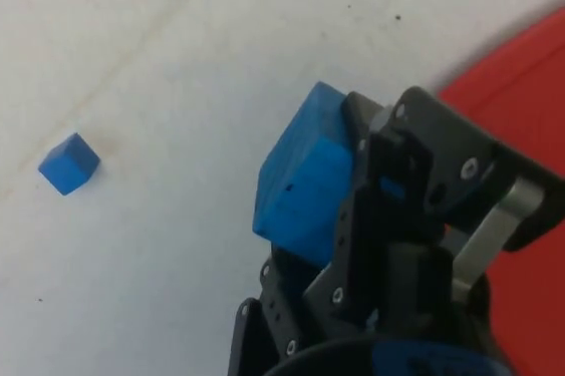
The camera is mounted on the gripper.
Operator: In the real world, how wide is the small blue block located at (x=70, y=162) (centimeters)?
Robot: 3.9
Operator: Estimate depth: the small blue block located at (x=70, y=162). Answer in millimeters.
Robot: 443
